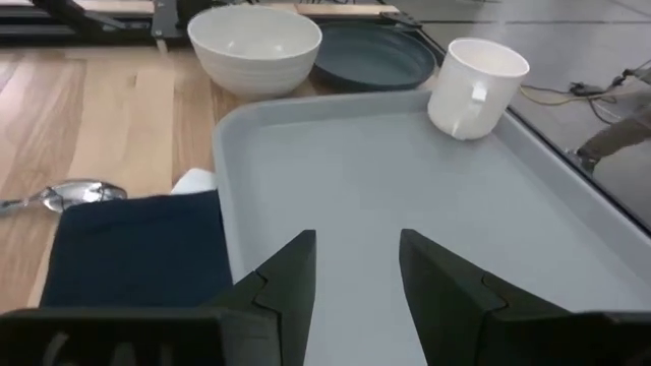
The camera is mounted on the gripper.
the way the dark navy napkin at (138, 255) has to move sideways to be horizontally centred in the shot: right.
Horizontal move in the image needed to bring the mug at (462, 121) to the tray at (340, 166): left.
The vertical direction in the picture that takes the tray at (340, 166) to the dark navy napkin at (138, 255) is down.
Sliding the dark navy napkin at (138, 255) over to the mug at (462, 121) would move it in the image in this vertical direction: up.
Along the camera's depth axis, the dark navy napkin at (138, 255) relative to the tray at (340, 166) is closer.
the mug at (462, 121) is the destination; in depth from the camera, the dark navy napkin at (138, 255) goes farther
